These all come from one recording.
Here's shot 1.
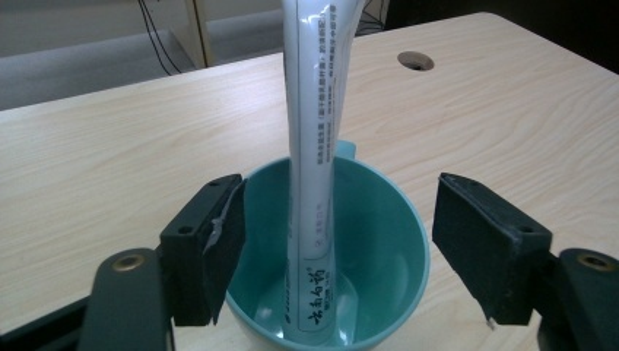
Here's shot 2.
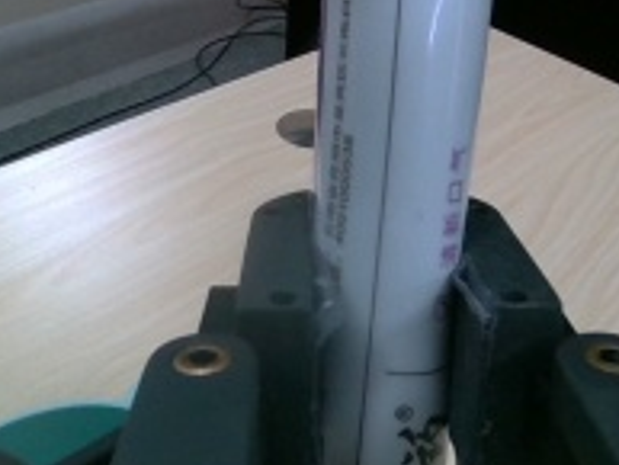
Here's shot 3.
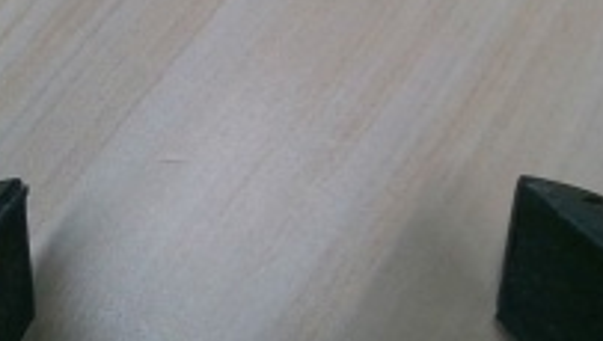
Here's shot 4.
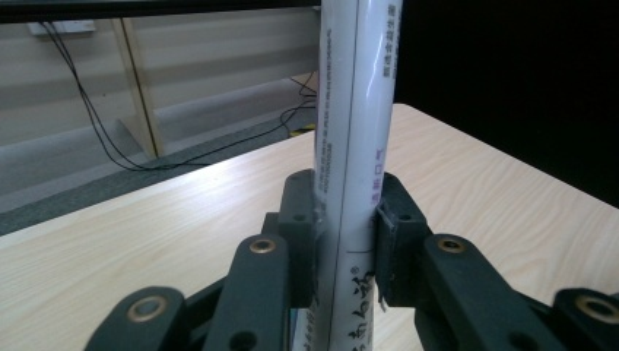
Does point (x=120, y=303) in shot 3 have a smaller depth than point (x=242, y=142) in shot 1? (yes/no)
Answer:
Yes.
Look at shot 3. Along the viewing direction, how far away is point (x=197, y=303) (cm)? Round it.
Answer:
Approx. 11 centimeters.
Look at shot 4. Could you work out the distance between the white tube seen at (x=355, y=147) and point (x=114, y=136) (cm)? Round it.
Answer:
Approx. 182 centimeters.
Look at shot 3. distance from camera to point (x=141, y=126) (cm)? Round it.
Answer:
Approx. 12 centimeters.
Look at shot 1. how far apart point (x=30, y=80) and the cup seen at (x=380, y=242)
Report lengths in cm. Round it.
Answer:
Approx. 176 centimeters.
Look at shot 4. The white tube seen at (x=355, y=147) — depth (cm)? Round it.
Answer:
Approx. 8 centimeters.
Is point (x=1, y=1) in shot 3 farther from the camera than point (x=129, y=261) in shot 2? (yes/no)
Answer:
No.
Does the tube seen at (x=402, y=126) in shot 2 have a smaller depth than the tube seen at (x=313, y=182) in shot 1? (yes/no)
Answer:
Yes.
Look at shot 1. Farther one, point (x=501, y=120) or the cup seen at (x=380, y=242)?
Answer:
Point (x=501, y=120).
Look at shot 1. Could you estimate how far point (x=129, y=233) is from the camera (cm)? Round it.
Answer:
Approx. 23 centimeters.
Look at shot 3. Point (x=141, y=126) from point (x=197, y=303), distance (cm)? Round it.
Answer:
Approx. 4 centimeters.
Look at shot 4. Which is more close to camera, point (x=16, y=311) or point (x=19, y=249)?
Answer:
Point (x=16, y=311).
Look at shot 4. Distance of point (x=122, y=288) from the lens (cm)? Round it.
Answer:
Approx. 29 centimeters.
